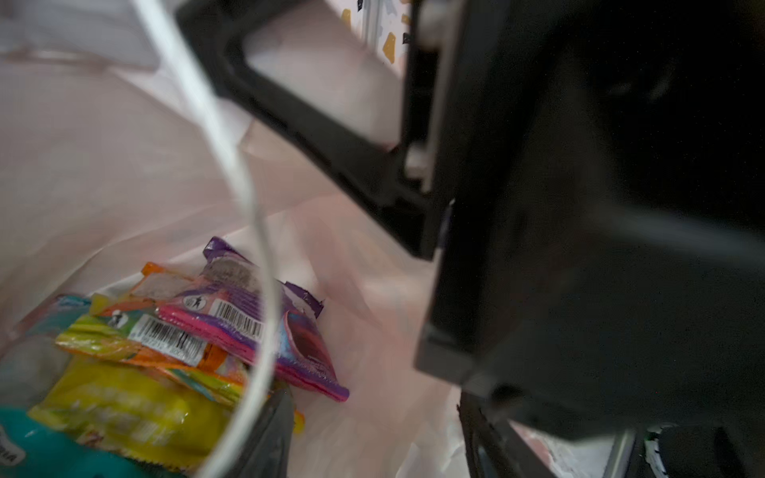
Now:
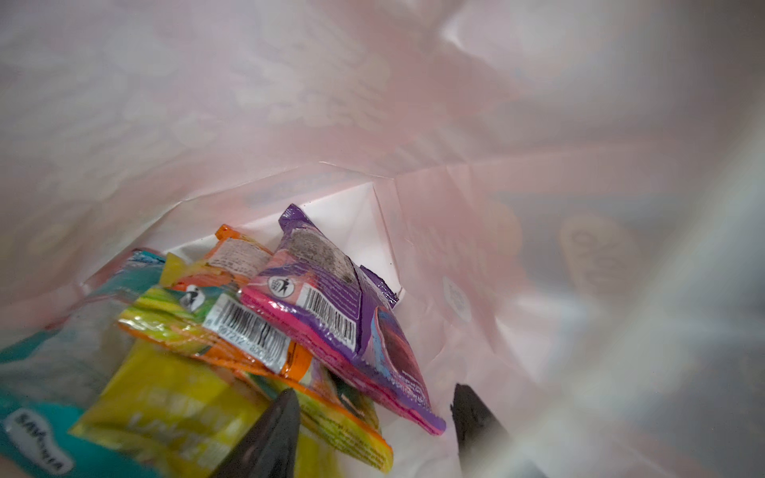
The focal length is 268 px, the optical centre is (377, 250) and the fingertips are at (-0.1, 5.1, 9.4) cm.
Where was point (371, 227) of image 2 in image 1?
[291, 248]
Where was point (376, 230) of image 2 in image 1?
[297, 250]
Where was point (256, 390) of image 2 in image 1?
[178, 382]
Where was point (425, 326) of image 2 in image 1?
[342, 323]
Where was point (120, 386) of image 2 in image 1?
[61, 388]
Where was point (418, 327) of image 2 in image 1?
[336, 324]
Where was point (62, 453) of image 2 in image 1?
[15, 446]
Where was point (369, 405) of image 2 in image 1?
[285, 387]
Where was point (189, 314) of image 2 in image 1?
[115, 330]
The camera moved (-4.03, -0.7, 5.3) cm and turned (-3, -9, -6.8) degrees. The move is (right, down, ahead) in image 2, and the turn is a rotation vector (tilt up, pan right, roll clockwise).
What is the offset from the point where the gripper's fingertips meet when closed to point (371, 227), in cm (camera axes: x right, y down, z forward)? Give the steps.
In image 1: (291, 248)
Lens distortion: small
Without the rotation = (291, 248) rotated by (3, 9, 6.8) degrees = (337, 227)
Disparity in x = 337 - 371 = -34 px
Pixels from centre = 337 - 377 = -40 px
Depth = (focal length * move right - pixels from centre * move ahead) / disparity = (268 * (-4.03) - (-40) * 5.3) / (-34) = (-1080.04 - (-212)) / (-34) = -868.04 / (-34) = 25.5 cm
Right of the camera = (x - centre x) * depth / focal length = (371 - 377) * 25.5 / 268 = -0.6 cm
Down from the camera = (y - centre y) * depth / focal length = (227 - 250) * 25.5 / 268 = -2.2 cm
Offset = (right, down, depth) - fingertips = (-0.6, -2.2, 25.5) - (-0.1, 5.1, 9.4) = (-0.5, -7.3, 16.1) cm
If I closed now, would that point be between the fingertips? no
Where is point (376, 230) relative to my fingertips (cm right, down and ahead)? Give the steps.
In image 1: (297, 250)
Lens distortion: small
Without the rotation = (297, 250) rotated by (3, 9, 6.8) degrees = (342, 229)
Disparity in x = 342 - 376 = -34 px
Pixels from centre = 342 - 377 = -35 px
Depth = (focal length * move right - pixels from centre * move ahead) / disparity = (268 * (-4.03) - (-35) * 5.3) / (-34) = (-1080.04 - (-185.5)) / (-34) = -894.54 / (-34) = 26.3 cm
Right of the camera ≈ -0.1 cm
Down from the camera ≈ -1.8 cm
Offset = (right, down, depth) - fingertips = (-0.1, -1.8, 26.3) - (-0.1, 5.1, 9.4) = (0.0, -6.9, 16.9) cm
If I closed now, would that point be between the fingertips? no
